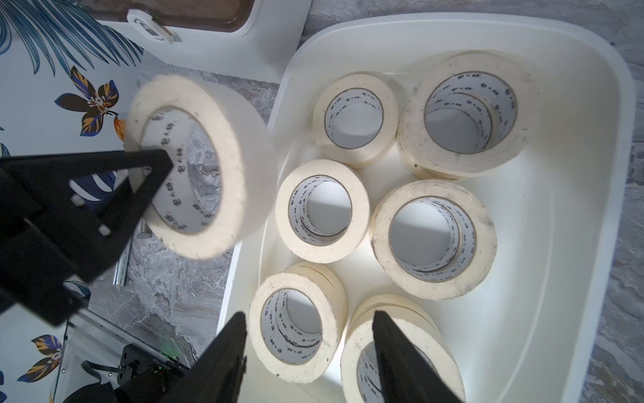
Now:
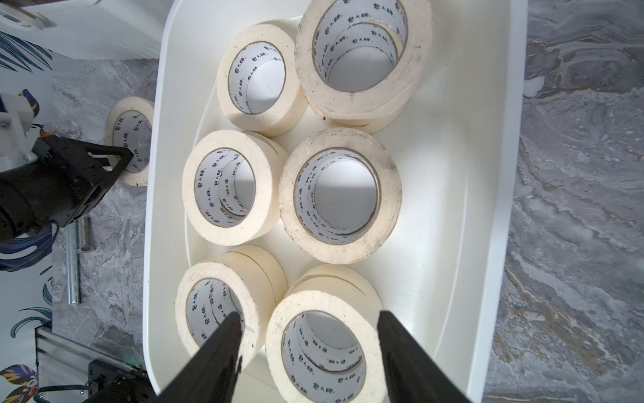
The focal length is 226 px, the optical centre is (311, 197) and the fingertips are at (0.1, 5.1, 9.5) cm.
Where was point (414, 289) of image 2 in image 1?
[476, 333]
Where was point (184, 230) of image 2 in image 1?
[262, 239]
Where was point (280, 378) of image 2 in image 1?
[352, 395]
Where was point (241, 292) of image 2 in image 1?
[323, 308]
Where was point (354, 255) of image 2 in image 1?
[444, 293]
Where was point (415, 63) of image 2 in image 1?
[521, 141]
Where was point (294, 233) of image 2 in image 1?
[386, 263]
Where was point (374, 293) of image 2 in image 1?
[438, 331]
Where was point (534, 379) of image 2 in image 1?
out of view
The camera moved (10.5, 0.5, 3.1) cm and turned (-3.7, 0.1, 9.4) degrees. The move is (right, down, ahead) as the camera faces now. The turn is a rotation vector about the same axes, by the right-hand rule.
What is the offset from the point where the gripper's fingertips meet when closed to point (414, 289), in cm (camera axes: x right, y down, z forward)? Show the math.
Match in image 1: (476, 333)
Lens distortion: small
Corrected for the turn = (476, 333) rotated by (3.7, -0.1, -9.4) degrees = (488, 286)
Shift in x = 488 − 414 = 74 px
Pixels from centre = 488 − 311 = 177 px
Depth = (focal length × move right − pixels from centre × move ahead) ÷ shift = (226 × 10.5 − 177 × 3.1) ÷ 74 = (2373 − 548.7) ÷ 74 = 1824.3 ÷ 74 = 24.7 cm
Right of the camera ≈ 11.2 cm
Down from the camera ≈ 9.4 cm
From the fingertips = (right, down, depth) − fingertips = (11.2, 9.4, 24.7) − (0.1, 5.1, 9.5) = (11.1, 4.3, 15.2) cm
Between the fingers? no
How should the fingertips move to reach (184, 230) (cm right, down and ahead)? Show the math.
Match in image 1: (262, 239)
Lens distortion: small
Corrected for the turn = (262, 239) rotated by (3.7, -0.1, -9.4) degrees = (268, 231)
Shift in x = 268 − 184 = 84 px
Pixels from centre = 268 − 311 = -43 px
Depth = (focal length × move right − pixels from centre × move ahead) ÷ shift = (226 × 10.5 − (-43) × 3.1) ÷ 84 = (2373 − (-133.3)) ÷ 84 = 2506.3 ÷ 84 = 29.8 cm
Right of the camera ≈ -16.8 cm
Down from the camera ≈ 4.0 cm
From the fingertips = (right, down, depth) − fingertips = (-16.8, 4.0, 29.8) − (0.1, 5.1, 9.5) = (-16.9, -1.1, 20.3) cm
Between the fingers? no
